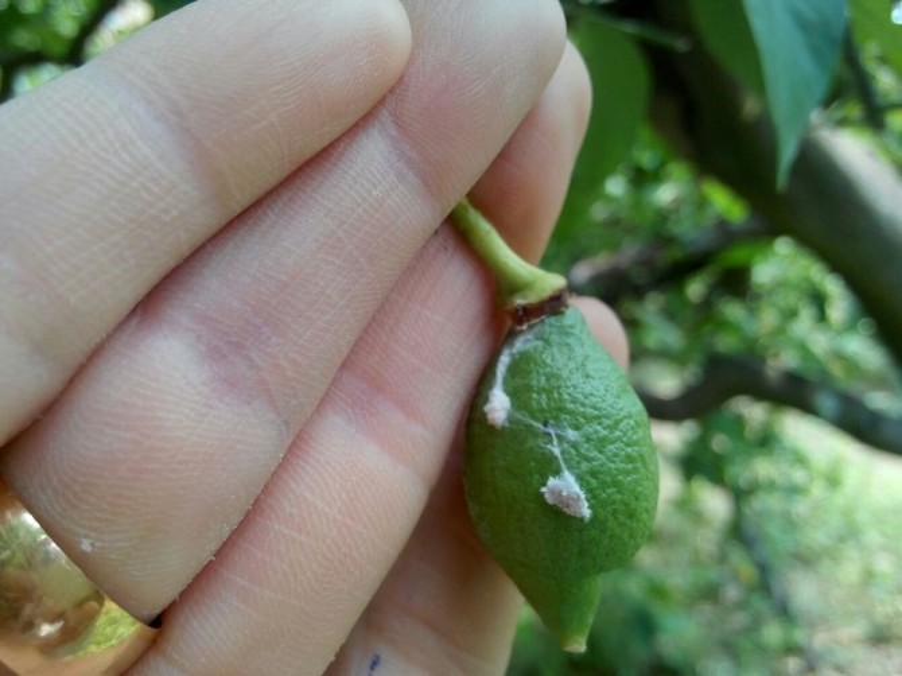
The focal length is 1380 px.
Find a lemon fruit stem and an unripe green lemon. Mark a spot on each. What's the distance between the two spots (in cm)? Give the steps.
Lemon fruit stem: pixel (510, 269), depth ~ 14.9 cm
Unripe green lemon: pixel (559, 470), depth ~ 13.8 cm
Difference across the image ~ 2.1 cm
Depth difference = 14.9 - 13.8 = 1.1 cm
Total distance = sqrt(difference across the image**2 + depth difference**2) = sqrt(2.1**2 + 1.1**2) = 2.4 cm
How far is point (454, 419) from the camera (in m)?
0.152
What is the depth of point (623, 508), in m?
0.140
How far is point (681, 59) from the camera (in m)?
0.210
